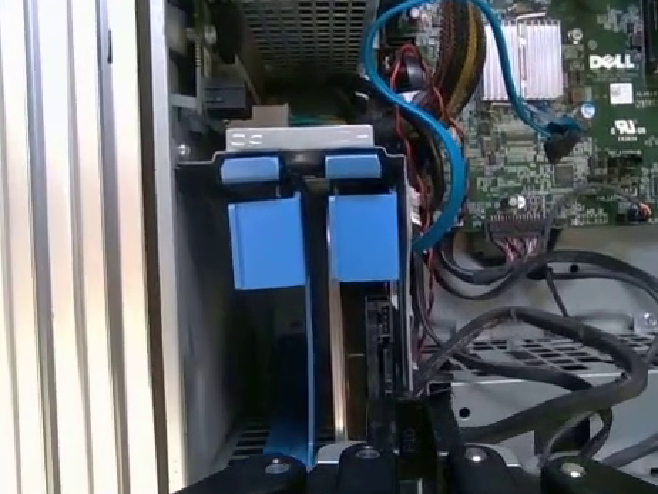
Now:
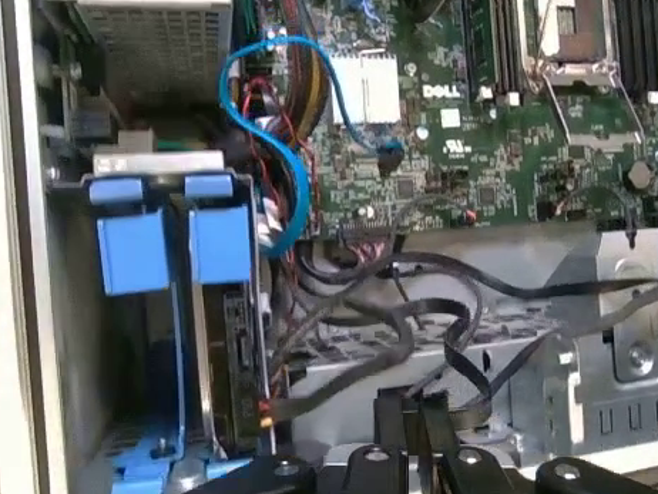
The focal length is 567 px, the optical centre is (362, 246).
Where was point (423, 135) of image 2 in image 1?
[588, 114]
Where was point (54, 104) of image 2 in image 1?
[187, 71]
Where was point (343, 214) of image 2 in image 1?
[491, 204]
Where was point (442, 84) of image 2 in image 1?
[612, 53]
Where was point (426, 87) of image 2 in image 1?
[593, 57]
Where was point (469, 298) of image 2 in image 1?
[634, 307]
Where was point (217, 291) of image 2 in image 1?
[357, 291]
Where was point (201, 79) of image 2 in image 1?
[342, 46]
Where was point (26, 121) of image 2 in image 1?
[155, 85]
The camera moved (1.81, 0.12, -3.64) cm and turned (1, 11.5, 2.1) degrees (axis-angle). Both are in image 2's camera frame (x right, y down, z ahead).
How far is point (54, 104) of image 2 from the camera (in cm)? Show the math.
Match in image 1: (187, 71)
Lens distortion: small
Without the rotation = (187, 71) rotated by (-1, -11.5, -2.1) degrees = (47, 76)
Disparity in y = 76 - 104 = -28 px
Pixels from centre = 76 - 246 = -170 px
Depth = (focal length × move down - pixels from centre × move ahead) / disparity = (567 × 0.12 - (-170) × (-3.64)) / (-28) = (68.04 - 618.8) / (-28) = -550.76 / (-28) = 19.7 cm
